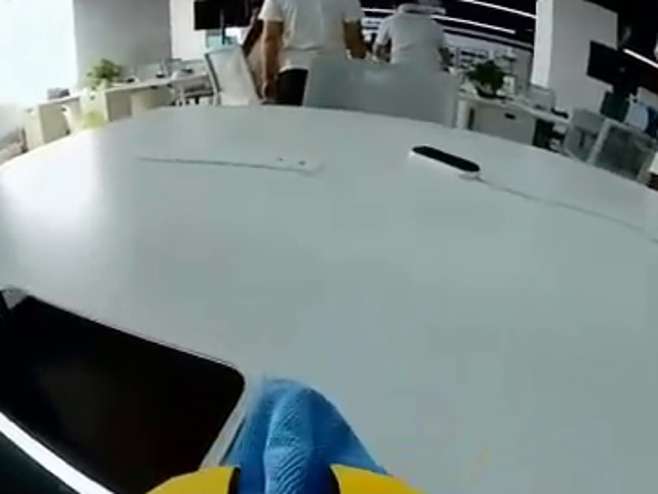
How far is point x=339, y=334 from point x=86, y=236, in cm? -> About 26.2 centimetres apart.
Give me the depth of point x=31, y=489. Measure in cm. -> Looks like 10.0 centimetres.
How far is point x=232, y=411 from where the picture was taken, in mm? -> It's about 160 millimetres away.
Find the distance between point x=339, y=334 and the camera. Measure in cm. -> Maybe 22.0 centimetres.
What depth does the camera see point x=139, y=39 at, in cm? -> Close to 484.0 centimetres.
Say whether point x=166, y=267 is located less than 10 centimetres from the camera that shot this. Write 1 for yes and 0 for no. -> 0
